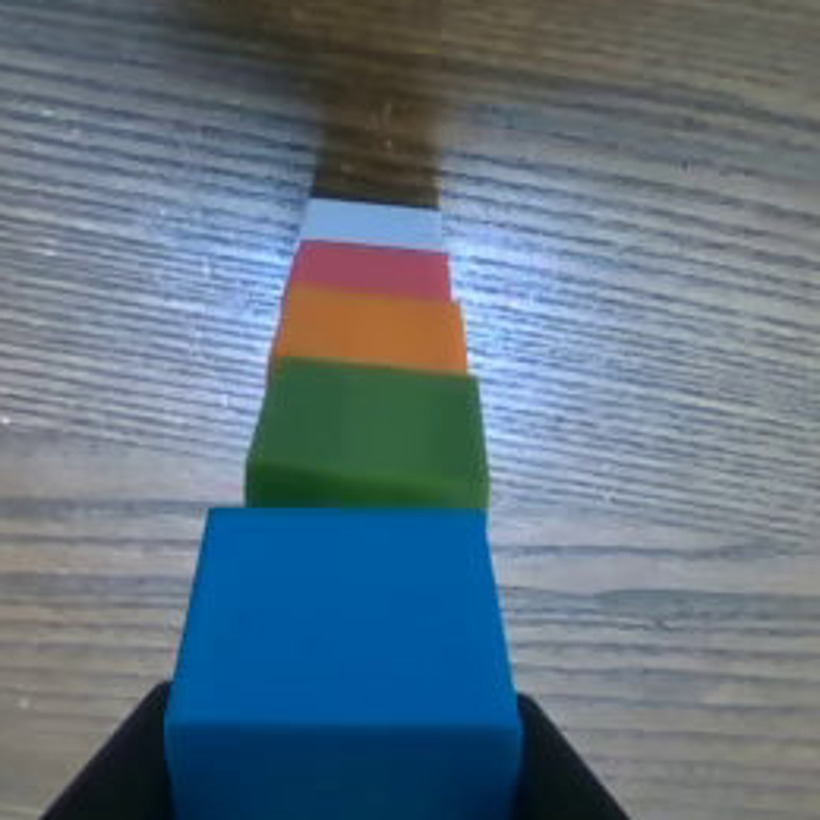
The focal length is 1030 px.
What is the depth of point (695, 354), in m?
0.211
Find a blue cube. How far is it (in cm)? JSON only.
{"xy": [345, 730], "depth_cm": 7.8}
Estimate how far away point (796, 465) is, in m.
0.221
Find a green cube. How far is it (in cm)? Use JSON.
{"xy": [373, 439], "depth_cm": 11.5}
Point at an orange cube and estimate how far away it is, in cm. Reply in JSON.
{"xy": [345, 326], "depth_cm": 13.9}
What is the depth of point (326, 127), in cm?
19.4
